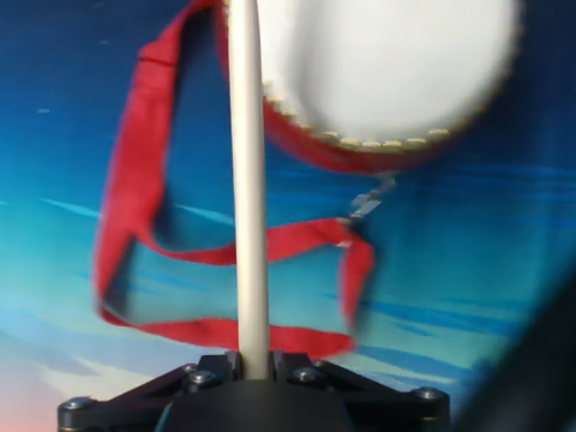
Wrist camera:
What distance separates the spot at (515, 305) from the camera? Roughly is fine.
16 inches
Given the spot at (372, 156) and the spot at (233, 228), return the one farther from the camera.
the spot at (233, 228)
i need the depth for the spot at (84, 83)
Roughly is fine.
15 inches
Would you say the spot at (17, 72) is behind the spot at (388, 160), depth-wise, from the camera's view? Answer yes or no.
yes
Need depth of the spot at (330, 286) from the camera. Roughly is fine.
16 inches
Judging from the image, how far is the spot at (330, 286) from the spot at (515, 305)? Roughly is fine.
6 inches
